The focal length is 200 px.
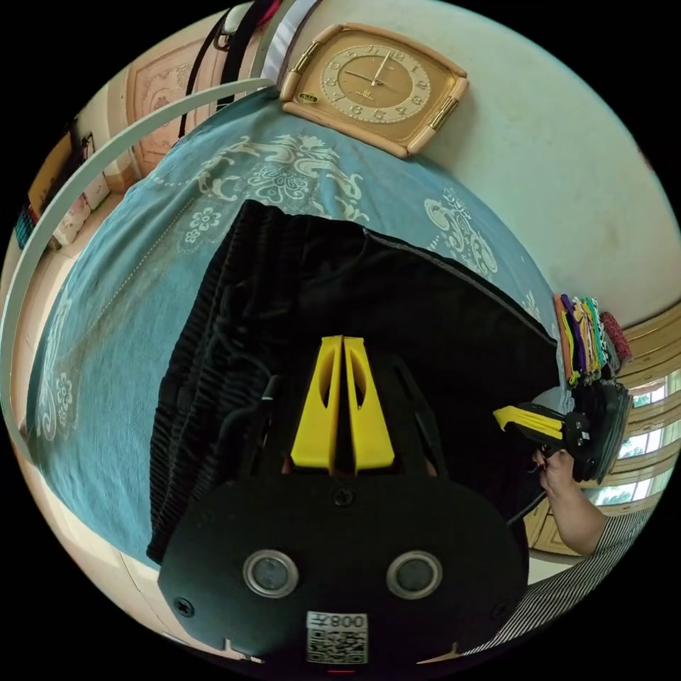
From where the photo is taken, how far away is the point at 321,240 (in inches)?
6.82

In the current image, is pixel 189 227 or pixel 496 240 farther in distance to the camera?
pixel 496 240

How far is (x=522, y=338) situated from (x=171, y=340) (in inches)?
20.26

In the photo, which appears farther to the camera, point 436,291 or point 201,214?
point 436,291

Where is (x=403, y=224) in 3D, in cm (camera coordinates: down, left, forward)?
(-16.6, -8.2, 23.7)

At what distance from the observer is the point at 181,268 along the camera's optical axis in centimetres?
12.6

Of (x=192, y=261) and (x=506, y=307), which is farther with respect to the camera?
(x=506, y=307)

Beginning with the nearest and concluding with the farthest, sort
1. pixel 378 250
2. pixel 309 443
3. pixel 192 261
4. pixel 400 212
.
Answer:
pixel 309 443, pixel 192 261, pixel 378 250, pixel 400 212

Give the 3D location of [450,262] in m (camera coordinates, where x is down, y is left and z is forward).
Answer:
(-0.114, -0.145, 0.236)

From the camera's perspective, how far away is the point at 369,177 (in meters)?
0.238

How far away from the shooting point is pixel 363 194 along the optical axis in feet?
0.729

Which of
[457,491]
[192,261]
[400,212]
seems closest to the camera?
[457,491]

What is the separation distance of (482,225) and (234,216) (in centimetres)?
50.2

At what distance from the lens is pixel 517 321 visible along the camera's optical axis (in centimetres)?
30.6

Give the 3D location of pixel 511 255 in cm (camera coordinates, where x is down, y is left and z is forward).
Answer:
(-24.1, -44.5, 38.6)

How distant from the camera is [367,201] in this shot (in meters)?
0.220

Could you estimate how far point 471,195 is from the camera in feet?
1.262

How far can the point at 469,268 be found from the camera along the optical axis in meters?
0.279

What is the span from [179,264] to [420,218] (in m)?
0.313

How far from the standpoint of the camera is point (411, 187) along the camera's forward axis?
0.274m

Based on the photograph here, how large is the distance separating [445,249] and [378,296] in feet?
0.591

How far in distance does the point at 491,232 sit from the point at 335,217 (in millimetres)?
436

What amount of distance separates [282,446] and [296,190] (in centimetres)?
24.7
